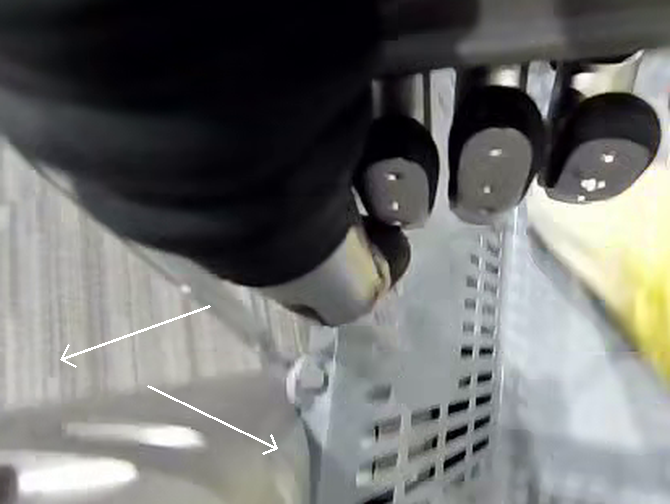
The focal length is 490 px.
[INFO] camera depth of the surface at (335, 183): 7.2 cm
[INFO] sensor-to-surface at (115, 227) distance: 7.2 cm
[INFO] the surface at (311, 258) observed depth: 8.1 cm
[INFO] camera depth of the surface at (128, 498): 8.4 cm
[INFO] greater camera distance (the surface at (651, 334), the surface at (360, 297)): The surface at (651, 334)
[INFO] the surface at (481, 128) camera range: 8.0 cm
